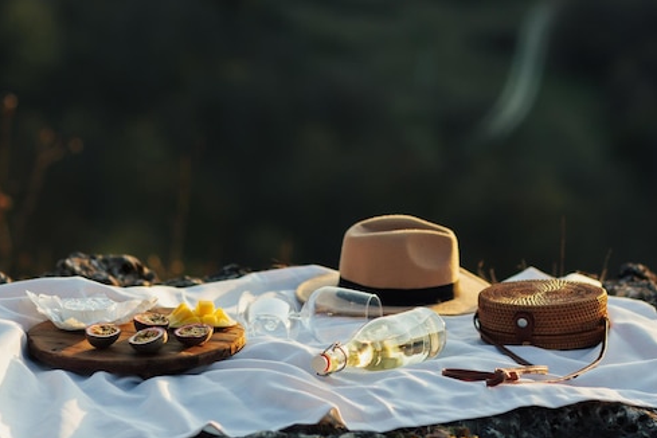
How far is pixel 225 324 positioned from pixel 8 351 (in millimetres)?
629

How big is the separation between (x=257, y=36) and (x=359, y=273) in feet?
84.9

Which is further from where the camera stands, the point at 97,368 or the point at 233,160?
the point at 233,160

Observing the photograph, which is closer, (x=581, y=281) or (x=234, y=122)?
(x=581, y=281)

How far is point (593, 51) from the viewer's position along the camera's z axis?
89.3 feet

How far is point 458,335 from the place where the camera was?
12.1 ft

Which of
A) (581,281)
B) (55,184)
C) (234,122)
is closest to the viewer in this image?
(581,281)

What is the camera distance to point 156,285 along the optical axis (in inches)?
172

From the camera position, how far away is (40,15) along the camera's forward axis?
26801 mm

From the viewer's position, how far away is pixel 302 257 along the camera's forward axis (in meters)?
22.1

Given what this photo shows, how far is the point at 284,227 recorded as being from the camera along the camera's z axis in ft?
77.5

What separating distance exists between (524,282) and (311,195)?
20876mm

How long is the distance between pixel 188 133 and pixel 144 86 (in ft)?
6.65

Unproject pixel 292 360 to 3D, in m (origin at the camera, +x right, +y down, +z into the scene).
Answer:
(-0.10, 0.40, 3.22)

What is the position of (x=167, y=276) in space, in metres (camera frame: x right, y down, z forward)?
(-0.85, 0.30, 6.04)

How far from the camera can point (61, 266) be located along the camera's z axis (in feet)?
14.3

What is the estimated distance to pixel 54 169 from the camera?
2199 cm

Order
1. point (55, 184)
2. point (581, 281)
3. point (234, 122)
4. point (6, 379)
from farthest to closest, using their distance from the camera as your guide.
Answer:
point (234, 122) → point (55, 184) → point (581, 281) → point (6, 379)

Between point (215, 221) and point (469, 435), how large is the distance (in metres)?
20.5

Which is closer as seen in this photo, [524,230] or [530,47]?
[524,230]

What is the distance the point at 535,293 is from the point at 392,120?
79.4 ft

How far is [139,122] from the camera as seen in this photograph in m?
26.0

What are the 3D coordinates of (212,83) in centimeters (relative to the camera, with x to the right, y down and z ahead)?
(-269, -314, 2686)
